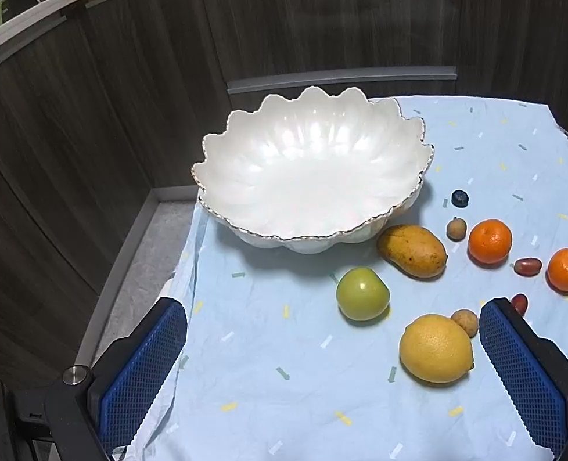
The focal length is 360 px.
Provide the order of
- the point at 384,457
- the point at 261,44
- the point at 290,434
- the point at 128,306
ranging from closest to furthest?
the point at 384,457
the point at 290,434
the point at 261,44
the point at 128,306

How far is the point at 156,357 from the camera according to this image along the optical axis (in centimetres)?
9.2

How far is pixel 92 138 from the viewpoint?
88.4cm

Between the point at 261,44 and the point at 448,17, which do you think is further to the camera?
the point at 261,44

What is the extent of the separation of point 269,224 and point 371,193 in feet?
0.426

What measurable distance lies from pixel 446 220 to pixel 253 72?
648 millimetres

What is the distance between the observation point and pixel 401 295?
0.332 meters

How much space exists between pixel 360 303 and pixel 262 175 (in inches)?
9.76

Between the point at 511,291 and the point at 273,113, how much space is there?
1.287ft

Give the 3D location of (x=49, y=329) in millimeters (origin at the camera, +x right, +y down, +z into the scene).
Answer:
(-578, 249, 713)

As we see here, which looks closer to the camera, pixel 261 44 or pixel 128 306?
pixel 261 44

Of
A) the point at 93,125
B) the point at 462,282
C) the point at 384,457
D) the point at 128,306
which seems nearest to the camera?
the point at 384,457

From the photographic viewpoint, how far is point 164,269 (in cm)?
107.0

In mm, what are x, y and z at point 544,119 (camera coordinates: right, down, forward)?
(416, -175, 443)

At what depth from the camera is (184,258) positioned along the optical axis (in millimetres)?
414

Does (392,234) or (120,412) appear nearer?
(120,412)

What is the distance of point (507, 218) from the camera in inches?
14.10

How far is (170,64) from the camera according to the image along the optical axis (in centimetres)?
83.4

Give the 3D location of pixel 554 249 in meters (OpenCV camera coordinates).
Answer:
(0.296, 0.028, 0.312)

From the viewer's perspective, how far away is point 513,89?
726 millimetres

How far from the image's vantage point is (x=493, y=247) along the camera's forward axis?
0.308 meters

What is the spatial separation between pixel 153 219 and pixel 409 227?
1.058m

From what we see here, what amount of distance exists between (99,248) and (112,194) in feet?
0.556
